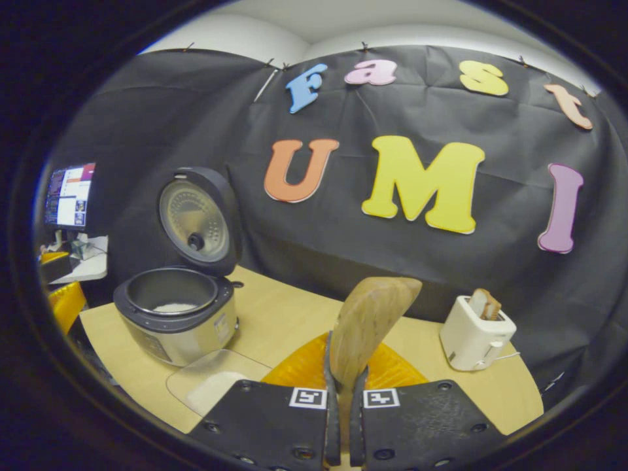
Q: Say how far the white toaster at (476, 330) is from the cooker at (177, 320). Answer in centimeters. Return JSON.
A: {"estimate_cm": 54.5}
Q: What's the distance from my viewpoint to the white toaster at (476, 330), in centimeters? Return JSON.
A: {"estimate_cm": 30.1}
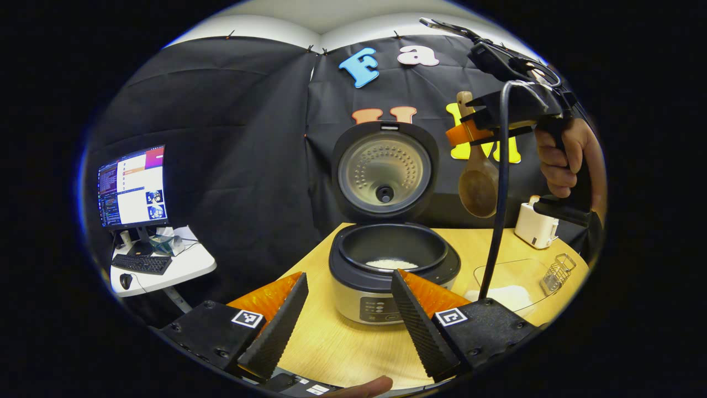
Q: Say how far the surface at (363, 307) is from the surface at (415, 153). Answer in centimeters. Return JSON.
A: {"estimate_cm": 30.1}
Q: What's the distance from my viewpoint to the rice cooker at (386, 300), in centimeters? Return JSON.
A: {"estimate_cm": 17.9}
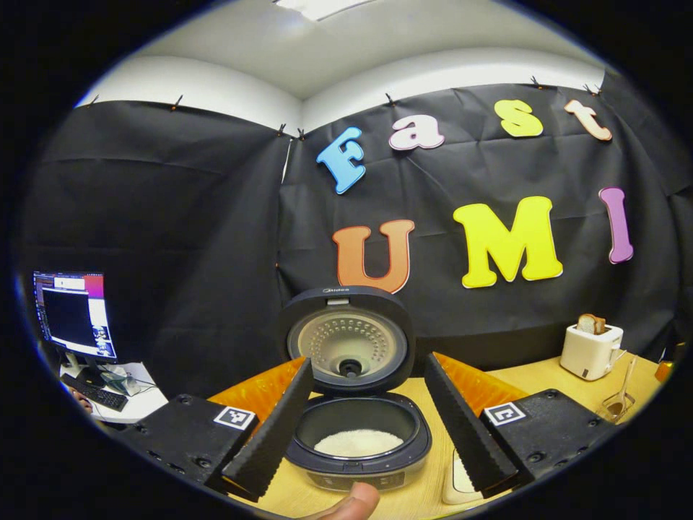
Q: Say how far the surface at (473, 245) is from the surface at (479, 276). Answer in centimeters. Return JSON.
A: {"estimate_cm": 10.4}
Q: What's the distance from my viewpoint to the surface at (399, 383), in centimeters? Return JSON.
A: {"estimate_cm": 33.1}
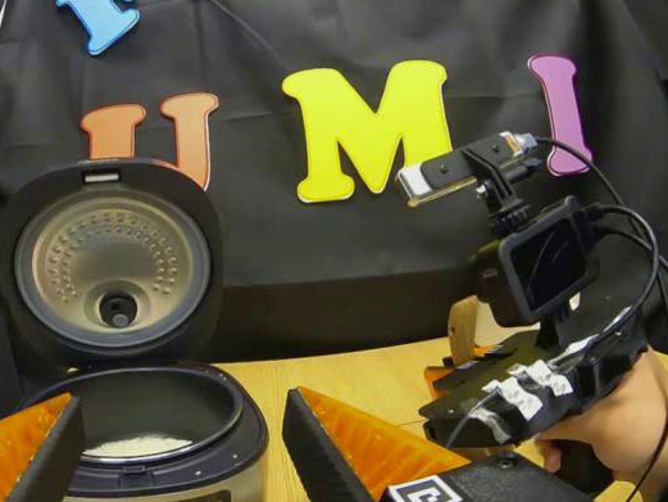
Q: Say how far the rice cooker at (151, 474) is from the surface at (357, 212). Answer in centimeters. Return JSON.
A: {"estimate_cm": 62.0}
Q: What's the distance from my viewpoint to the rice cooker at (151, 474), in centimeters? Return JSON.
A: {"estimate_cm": 19.2}
